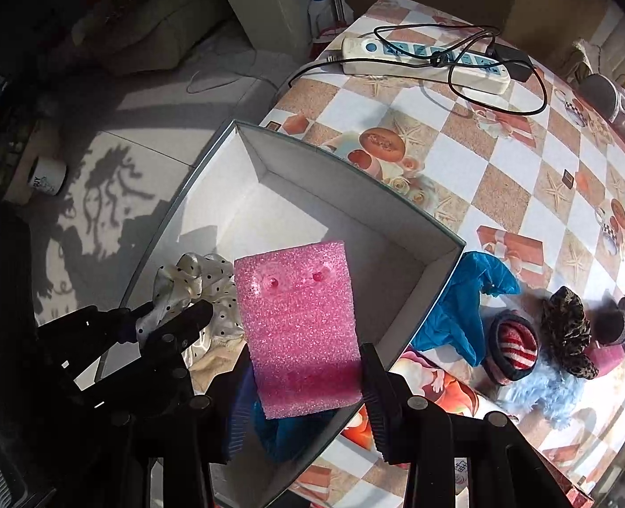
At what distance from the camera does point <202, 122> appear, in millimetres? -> 1031 millimetres, roughly.
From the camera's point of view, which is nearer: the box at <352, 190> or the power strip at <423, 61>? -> The box, I think.
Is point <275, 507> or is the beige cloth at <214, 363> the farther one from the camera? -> The farther one is point <275, 507>.
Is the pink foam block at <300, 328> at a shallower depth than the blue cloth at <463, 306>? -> yes
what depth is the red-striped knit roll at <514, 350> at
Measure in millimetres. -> Maybe 175 millimetres.
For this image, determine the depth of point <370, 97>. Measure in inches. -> I'd say 11.6 inches.
